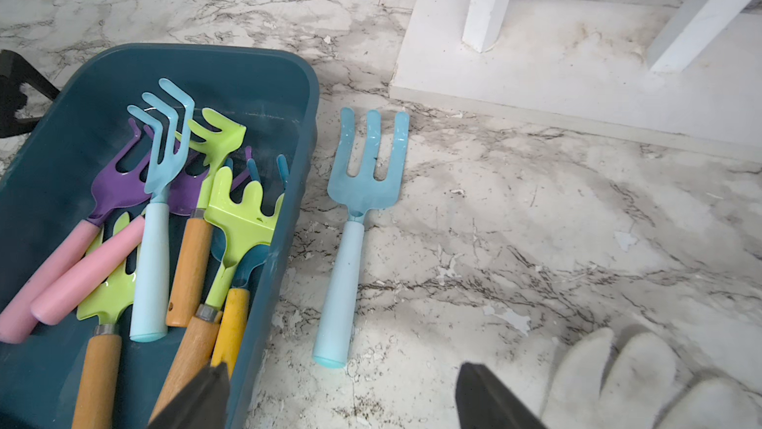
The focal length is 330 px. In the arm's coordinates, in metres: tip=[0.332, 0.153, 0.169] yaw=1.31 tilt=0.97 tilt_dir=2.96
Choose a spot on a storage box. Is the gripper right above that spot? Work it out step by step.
Storage box: at (216, 74)
Where the gripper would land: (359, 392)
Offset right in the image ≈ -0.126 m
Offset up in the image ≈ 0.249 m
Image right, in the arm's axes = (cos(yaw), sin(yaw)) = (cos(1.31), sin(1.31)) = (0.258, 0.966)
Image up, in the arm's axes = (-sin(yaw), cos(yaw)) = (-0.966, 0.258)
Move = offset right × image right + offset up × image up = -0.126 × (0.258, 0.966) + 0.249 × (-0.966, 0.258) = (-0.273, -0.057) m
Target = tip + move = (0.332, 0.153) + (-0.273, -0.057) = (0.059, 0.096) m
Distance to move = √((-0.273)² + (-0.057)²) = 0.279 m
Lined up (within 0.02 m)? 0.279 ≥ 0.02, so no
